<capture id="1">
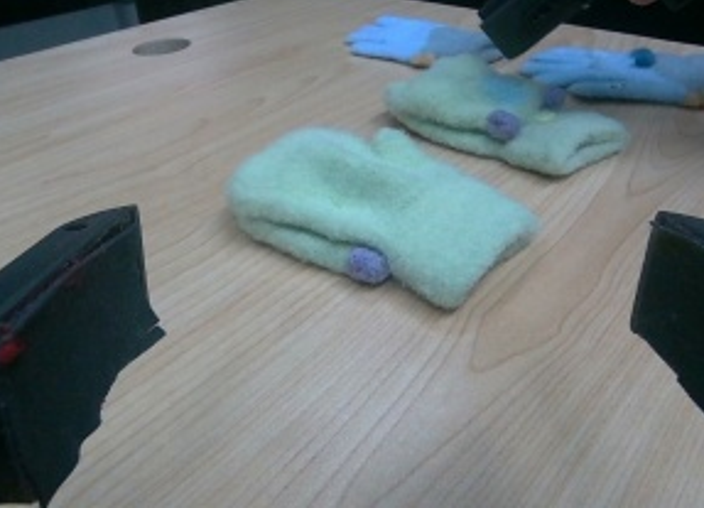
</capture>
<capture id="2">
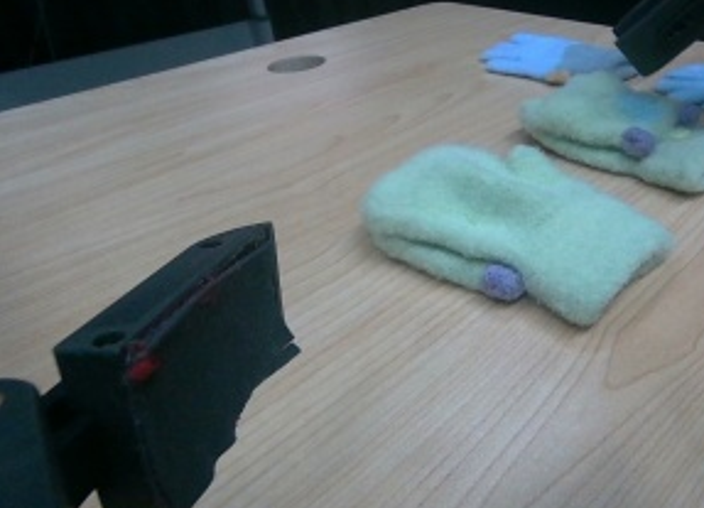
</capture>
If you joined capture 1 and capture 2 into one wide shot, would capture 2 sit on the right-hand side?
no
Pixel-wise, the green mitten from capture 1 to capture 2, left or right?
right
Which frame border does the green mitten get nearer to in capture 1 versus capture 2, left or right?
left
